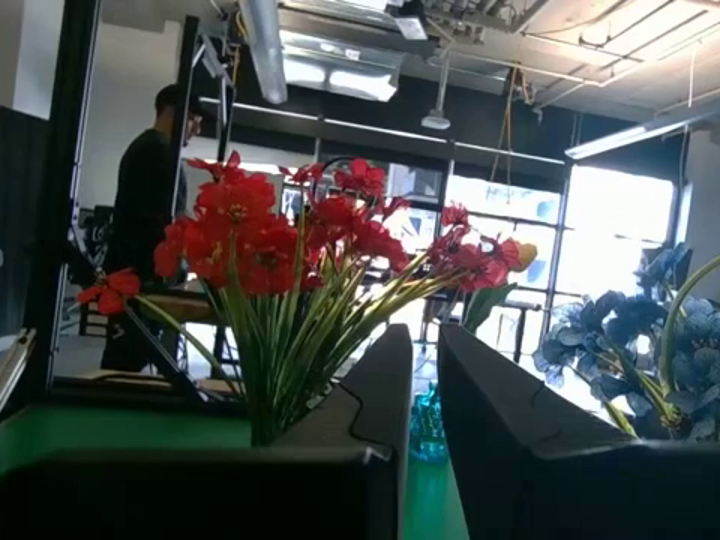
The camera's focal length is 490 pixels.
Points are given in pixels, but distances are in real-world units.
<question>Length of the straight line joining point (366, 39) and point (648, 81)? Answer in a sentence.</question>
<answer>The actual distance between point (366, 39) and point (648, 81) is close to 2.55 meters.</answer>
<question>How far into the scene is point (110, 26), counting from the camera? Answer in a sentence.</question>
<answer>Point (110, 26) lies at roughly 4.09 meters from the camera.</answer>
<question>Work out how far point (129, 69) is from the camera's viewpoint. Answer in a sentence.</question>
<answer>From the viewpoint of this photo, point (129, 69) is 4.10 meters away.</answer>
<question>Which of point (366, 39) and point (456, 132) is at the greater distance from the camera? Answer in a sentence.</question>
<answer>Measured from the camera, the farther of point (366, 39) and point (456, 132) is point (456, 132).</answer>
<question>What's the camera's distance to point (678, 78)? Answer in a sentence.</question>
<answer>Point (678, 78) lies at roughly 4.07 meters from the camera.</answer>
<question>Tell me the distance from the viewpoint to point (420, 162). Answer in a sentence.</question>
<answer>In this image, the depth of point (420, 162) is roughly 4.89 meters.</answer>
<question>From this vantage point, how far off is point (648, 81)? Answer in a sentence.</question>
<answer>The depth at point (648, 81) is 4.20 meters.</answer>
